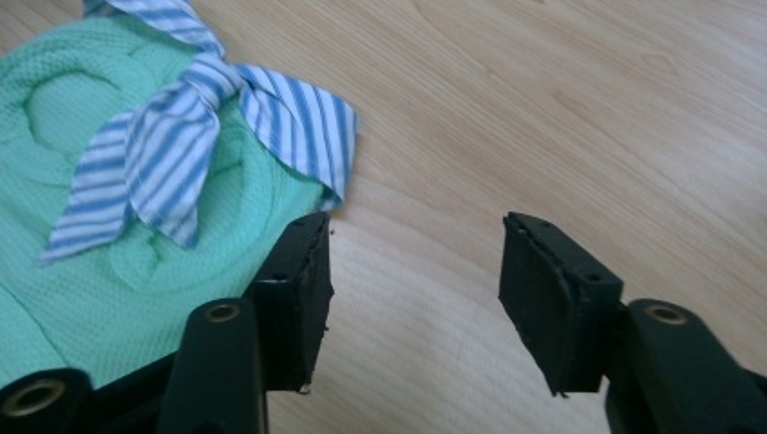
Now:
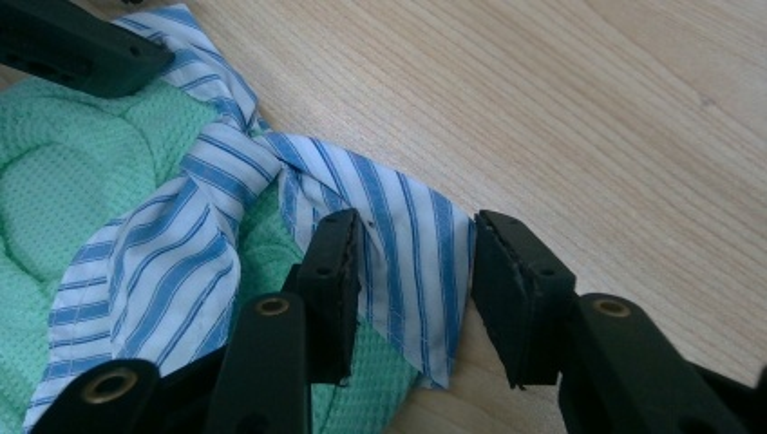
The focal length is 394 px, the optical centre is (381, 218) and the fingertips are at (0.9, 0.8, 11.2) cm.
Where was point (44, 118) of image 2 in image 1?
[74, 50]
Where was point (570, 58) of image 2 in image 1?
[417, 46]
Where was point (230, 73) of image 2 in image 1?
[210, 30]
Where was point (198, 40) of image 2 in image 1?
[186, 7]
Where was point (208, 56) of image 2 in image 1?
[195, 16]
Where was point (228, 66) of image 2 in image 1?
[210, 28]
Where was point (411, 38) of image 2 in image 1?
[324, 30]
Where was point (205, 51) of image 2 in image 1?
[192, 13]
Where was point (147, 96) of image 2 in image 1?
[149, 43]
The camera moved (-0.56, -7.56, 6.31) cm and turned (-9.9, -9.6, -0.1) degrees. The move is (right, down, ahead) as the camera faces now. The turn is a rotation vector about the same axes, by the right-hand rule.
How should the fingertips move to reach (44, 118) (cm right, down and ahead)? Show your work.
Same point in image 1: (74, 50)
Lens distortion: small
With the camera's turn undone = (74, 50) rotated by (9.9, 9.6, 0.1) degrees = (148, -13)
Parallax in y = -13 - 118 = -131 px
Pixels from centre = -13 - 218 = -231 px
Depth = (focal length * move down - pixels from centre * move ahead) / parallax = (394 * (-7.56) - (-231) * 6.31) / (-131) = (-2978.64 - (-1457.61)) / (-131) = -1521.03 / (-131) = 11.6 cm
Right of the camera ~ -10.1 cm
Down from the camera ~ -3.0 cm
From the fingertips = (right, down, depth) - fingertips = (-10.1, -3.0, 11.6) - (0.9, 0.8, 11.2) = (-11.0, -3.8, 0.4) cm
Would closing now pinch that exact spot? no
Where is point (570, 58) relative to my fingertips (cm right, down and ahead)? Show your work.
Same point in image 1: (417, 46)
Lens distortion: small
With the camera's turn undone = (417, 46) rotated by (9.9, 9.6, 0.1) degrees = (493, -50)
Parallax in y = -50 - 58 = -108 px
Pixels from centre = -50 - 218 = -268 px
Depth = (focal length * move down - pixels from centre * move ahead) / parallax = (394 * (-7.56) - (-268) * 6.31) / (-108) = (-2978.64 - (-1691.08)) / (-108) = -1287.56 / (-108) = 11.9 cm
Right of the camera = (x - centre x) * depth / focal length = (570 - 381) * 11.9 / 394 = 5.7 cm
Down from the camera = (y - centre y) * depth / focal length = (58 - 218) * 11.9 / 394 = -4.8 cm
From the fingertips = (right, down, depth) - fingertips = (5.7, -4.8, 11.9) - (0.9, 0.8, 11.2) = (4.8, -5.6, 0.7) cm
Would closing now pinch that exact spot? no
